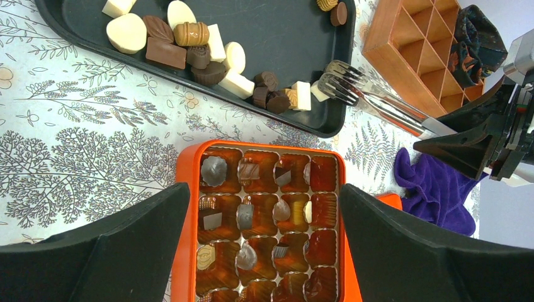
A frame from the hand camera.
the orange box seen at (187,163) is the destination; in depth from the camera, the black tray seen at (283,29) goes closer
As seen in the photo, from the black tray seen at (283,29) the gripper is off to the left.
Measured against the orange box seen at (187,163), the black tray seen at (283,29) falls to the right in the image.
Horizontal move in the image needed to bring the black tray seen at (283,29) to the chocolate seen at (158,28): left.
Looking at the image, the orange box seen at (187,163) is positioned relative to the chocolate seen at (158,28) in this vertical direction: down.
